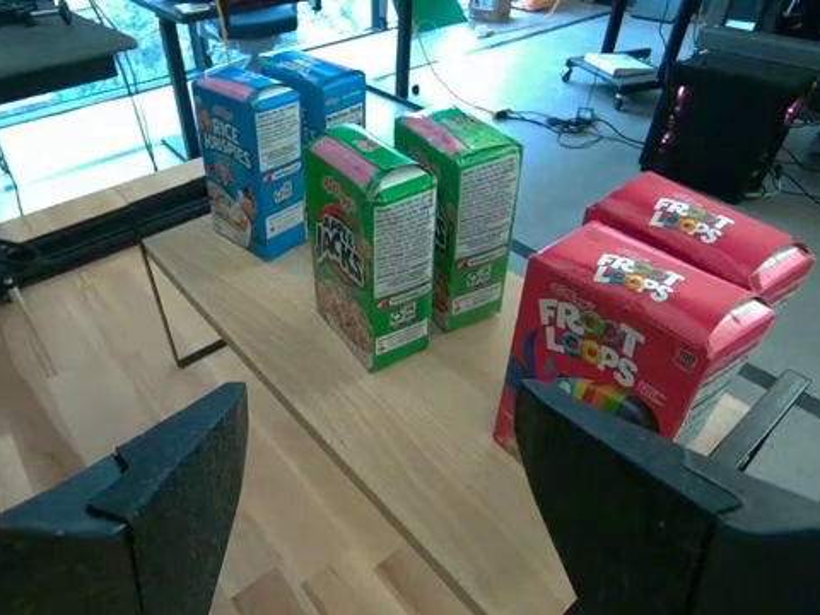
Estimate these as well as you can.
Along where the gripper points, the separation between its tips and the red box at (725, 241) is 110 millimeters.
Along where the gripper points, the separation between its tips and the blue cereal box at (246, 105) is 284 millimeters.
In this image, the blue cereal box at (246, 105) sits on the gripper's left.
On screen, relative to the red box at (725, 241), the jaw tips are lower.
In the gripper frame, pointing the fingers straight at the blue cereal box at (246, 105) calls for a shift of 69 millimeters to the left and 54 millimeters up.
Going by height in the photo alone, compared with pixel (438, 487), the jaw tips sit higher.
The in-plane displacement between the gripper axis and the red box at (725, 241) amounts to 138 millimeters to the right and 6 millimeters up.
